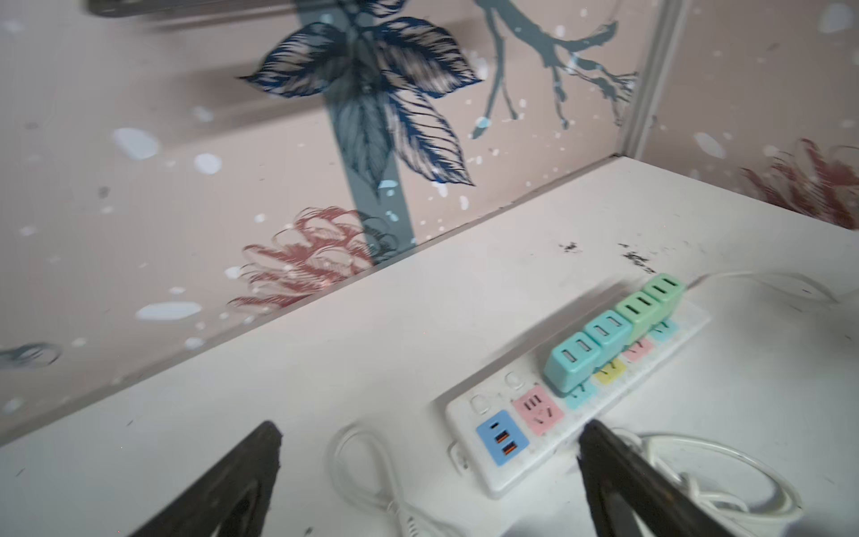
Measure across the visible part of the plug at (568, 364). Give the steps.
Real size ≈ 5.4 cm
Endpoints: (549, 382), (594, 341)
Apparent size = sqrt((594 - 549)^2 + (382 - 341)^2) = 61 px
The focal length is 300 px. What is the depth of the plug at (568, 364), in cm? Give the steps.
Depth = focal length * real size / apparent size = 300 * 5.4 / 61 = 26.6 cm
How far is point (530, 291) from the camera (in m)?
0.42
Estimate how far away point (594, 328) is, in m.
0.28
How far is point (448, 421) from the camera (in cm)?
30.8
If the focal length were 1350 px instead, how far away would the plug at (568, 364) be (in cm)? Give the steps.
Depth = focal length * real size / apparent size = 1350 * 5.4 / 61 = 119.5 cm
